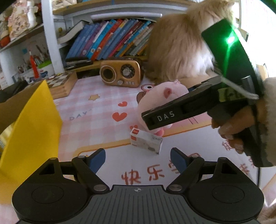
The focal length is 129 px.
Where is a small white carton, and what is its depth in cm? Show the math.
Position in the image: (146, 141)
Edges: (130, 135), (161, 146)
Span in the image = sqrt((161 - 130)^2 + (146 - 135)^2) = 33 px
Real span: about 5.2 cm
Distance = focal length * real span / span in the image = 129 * 5.2 / 33 = 20.3 cm
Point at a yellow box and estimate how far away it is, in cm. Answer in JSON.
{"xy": [33, 120], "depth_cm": 14.6}
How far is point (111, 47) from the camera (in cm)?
50.2
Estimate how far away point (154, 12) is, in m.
0.460
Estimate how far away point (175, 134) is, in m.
0.239
